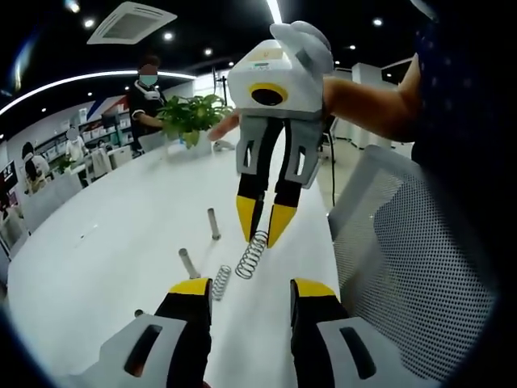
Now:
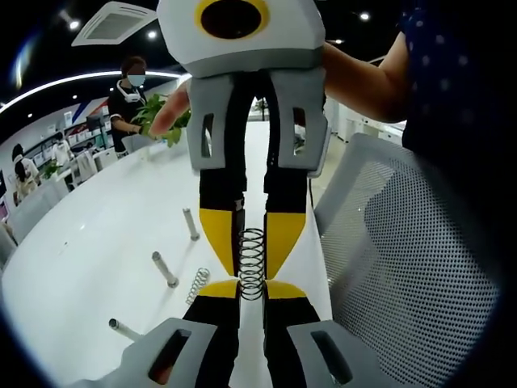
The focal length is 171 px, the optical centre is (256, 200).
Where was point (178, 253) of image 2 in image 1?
[201, 250]
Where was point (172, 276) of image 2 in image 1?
[195, 272]
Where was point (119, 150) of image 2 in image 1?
[135, 149]
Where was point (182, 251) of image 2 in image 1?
[204, 249]
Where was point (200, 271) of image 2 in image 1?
[222, 268]
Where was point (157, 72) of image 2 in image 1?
[172, 73]
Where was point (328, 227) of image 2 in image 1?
[340, 231]
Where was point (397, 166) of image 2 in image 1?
[405, 177]
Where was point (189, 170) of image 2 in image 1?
[208, 171]
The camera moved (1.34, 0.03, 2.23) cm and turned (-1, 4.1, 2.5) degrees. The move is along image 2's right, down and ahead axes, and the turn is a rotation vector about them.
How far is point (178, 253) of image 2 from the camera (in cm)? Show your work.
Match in image 1: (201, 250)
Lens distortion: too large to triangulate
Estimated depth ~ 23.4 cm
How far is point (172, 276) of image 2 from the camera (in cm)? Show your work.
Match in image 1: (195, 272)
Lens distortion: too large to triangulate
Estimated depth ~ 18.1 cm
